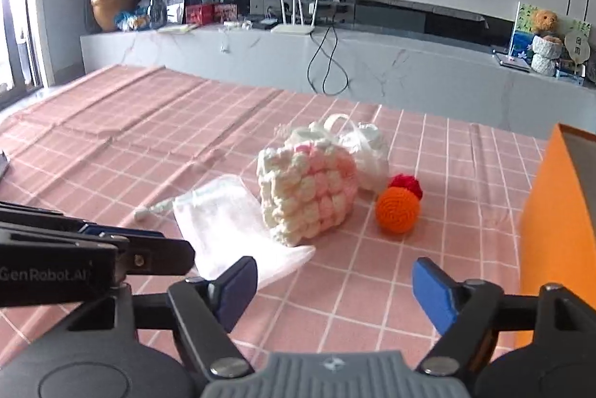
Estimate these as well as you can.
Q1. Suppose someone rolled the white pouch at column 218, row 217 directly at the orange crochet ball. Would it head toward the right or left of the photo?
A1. right

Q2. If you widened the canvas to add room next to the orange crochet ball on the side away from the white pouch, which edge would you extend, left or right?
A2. right

